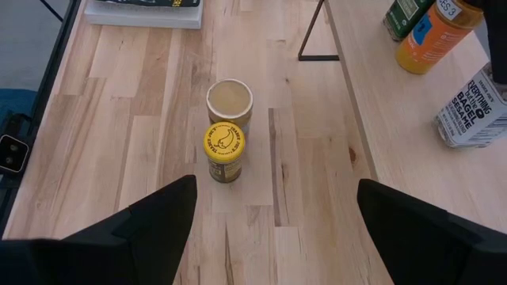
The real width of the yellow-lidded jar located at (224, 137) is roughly 0.042m.
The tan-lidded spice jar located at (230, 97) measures 0.058m across.
